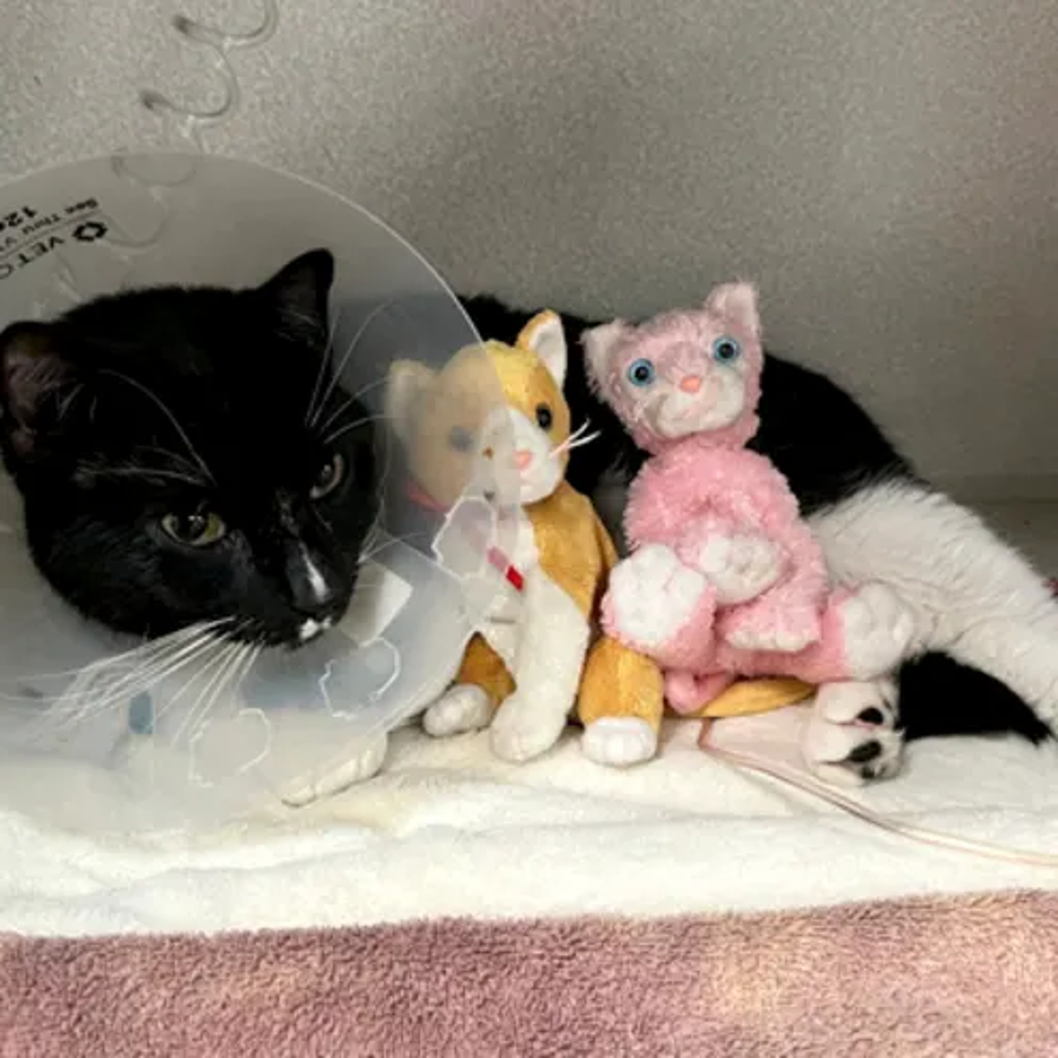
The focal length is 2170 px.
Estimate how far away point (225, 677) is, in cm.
80.5
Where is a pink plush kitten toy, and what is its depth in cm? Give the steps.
Position in the image: (722, 519)
Edges: (649, 323), (781, 672)
Apparent span = sqrt((781 - 649)**2 + (672 - 323)**2) = 373 px
True span ~ 14.4 cm
Depth = focal length * true span / apparent span = 2170 * 14.4 / 373 = 83.8 cm
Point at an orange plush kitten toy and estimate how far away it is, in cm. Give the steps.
Position in the image: (542, 568)
Edges: (466, 350), (611, 764)
Apparent span = sqrt((611 - 466)**2 + (764 - 350)**2) = 439 px
True span ~ 16.7 cm
Depth = focal length * true span / apparent span = 2170 * 16.7 / 439 = 82.5 cm
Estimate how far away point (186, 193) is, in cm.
79.2
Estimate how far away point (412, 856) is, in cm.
75.8
